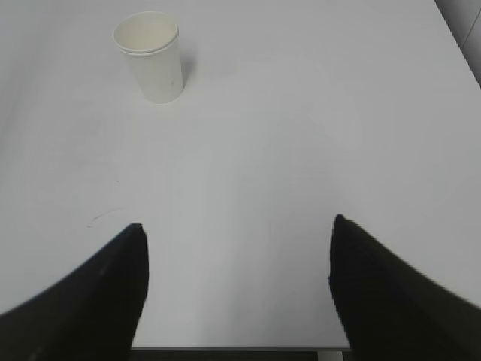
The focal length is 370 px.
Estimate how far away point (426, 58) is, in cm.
49.3
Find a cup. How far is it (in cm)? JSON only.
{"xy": [146, 37], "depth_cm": 45.4}
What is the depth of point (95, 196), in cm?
39.3
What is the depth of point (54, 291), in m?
0.080
